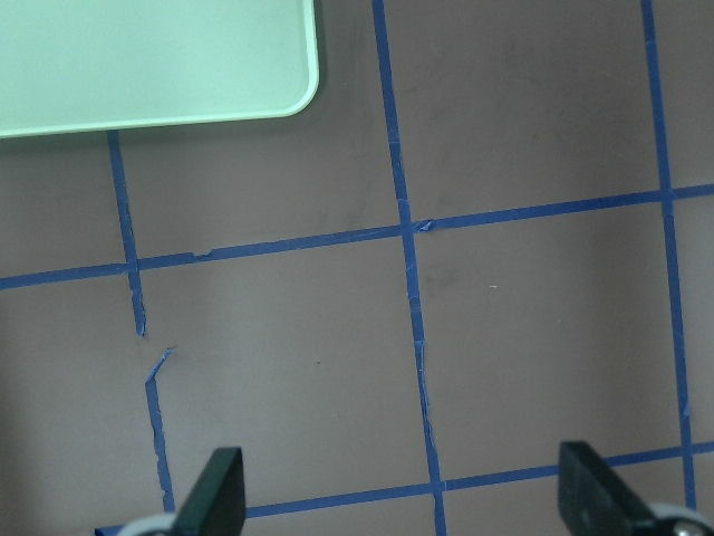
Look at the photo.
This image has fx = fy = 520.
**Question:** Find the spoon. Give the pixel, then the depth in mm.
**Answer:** I don't see the spoon anywhere in the frame.

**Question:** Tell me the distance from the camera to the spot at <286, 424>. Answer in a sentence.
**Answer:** The distance between the lens and the spot at <286, 424> is 471 mm.

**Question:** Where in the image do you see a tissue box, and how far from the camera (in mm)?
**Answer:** I'd need a view that shows the tissue box, and this one doesn't.

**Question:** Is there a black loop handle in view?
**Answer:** No.

